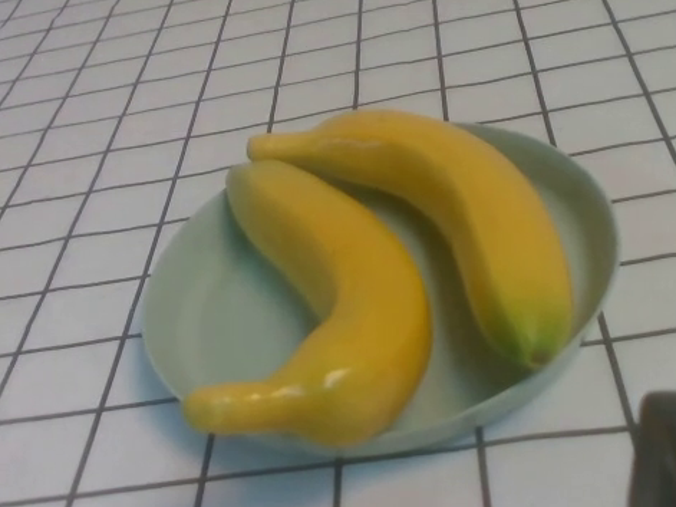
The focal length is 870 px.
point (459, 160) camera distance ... 14.1 inches.
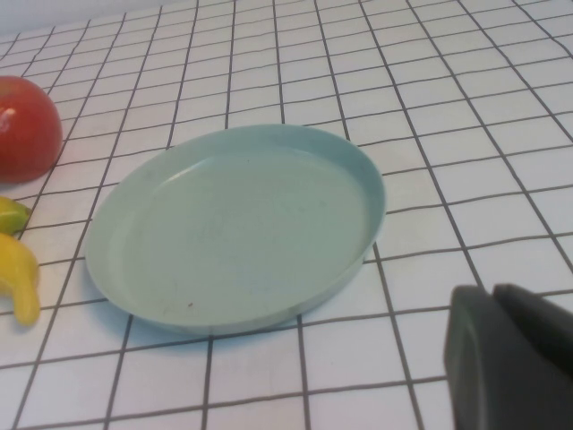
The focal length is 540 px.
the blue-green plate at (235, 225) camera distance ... 14.7 inches.
